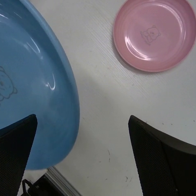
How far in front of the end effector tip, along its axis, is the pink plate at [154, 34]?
30.5 cm
